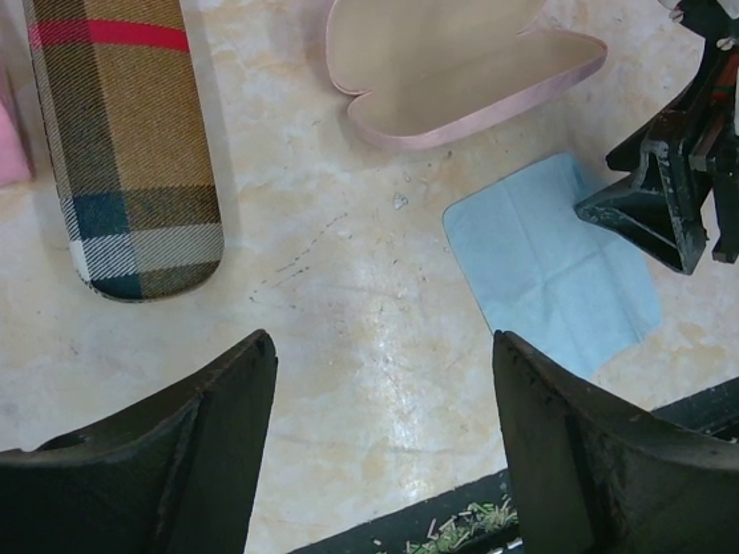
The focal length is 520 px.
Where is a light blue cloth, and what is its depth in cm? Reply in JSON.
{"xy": [556, 280], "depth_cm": 32.7}
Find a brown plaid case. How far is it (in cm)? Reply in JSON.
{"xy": [104, 17], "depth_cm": 20.5}
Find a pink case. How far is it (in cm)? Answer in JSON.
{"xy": [437, 55], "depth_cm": 29.9}
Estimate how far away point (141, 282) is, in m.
0.210
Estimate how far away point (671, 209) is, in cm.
24.3
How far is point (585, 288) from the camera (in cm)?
33.5
